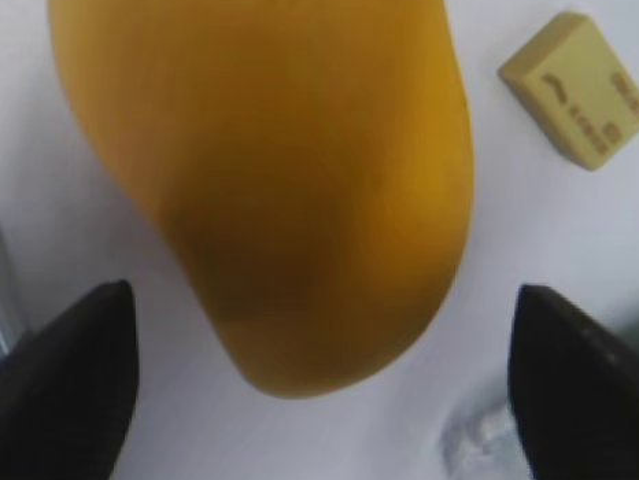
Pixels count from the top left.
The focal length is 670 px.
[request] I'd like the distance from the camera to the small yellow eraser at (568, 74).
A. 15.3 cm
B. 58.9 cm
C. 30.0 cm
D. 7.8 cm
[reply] A.
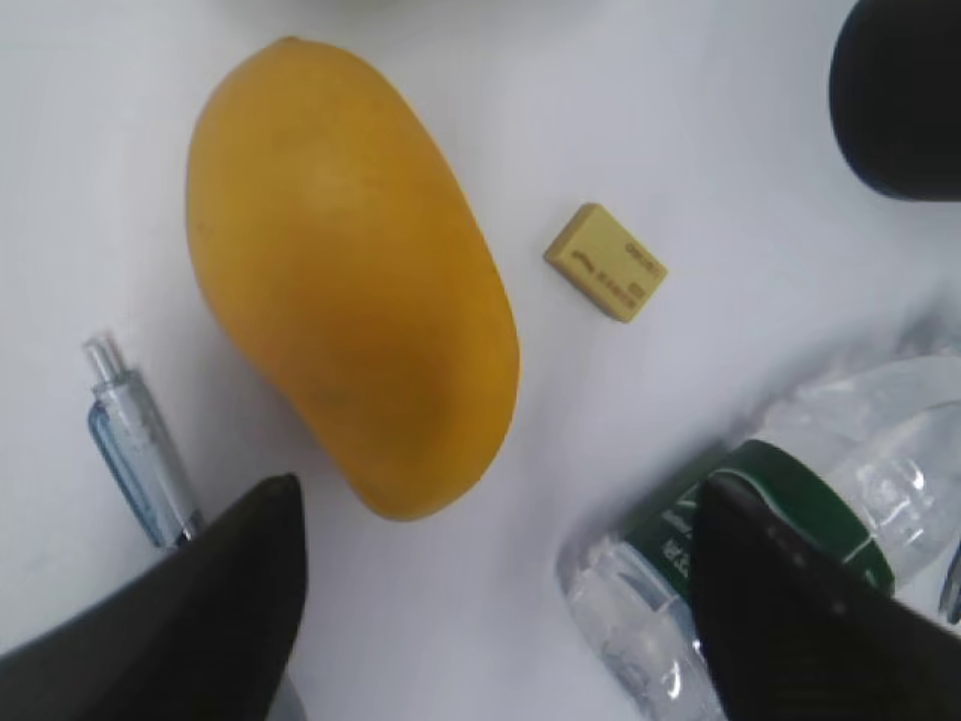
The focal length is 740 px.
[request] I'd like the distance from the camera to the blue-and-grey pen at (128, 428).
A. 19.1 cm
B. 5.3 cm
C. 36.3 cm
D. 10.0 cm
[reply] A.
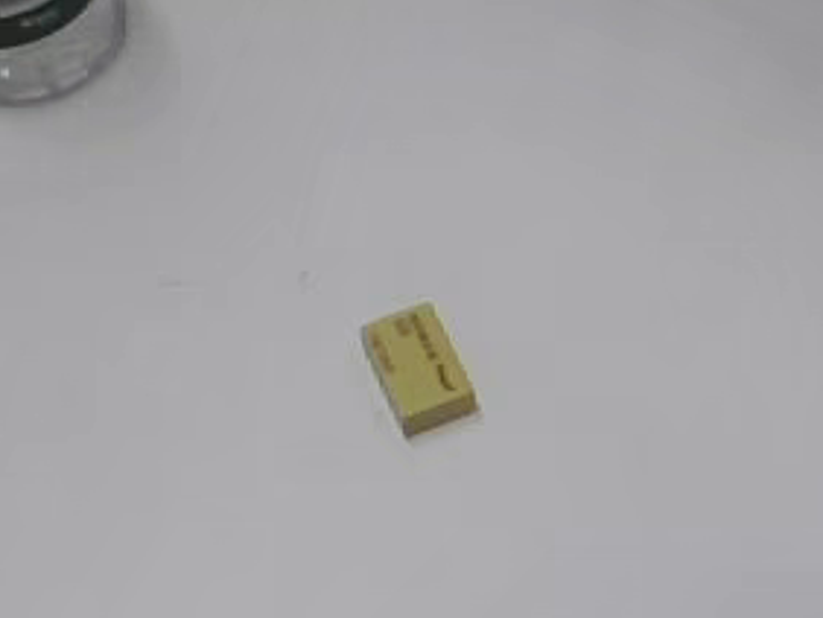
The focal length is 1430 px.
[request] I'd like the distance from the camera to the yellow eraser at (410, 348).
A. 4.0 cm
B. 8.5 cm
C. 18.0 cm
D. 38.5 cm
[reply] D.
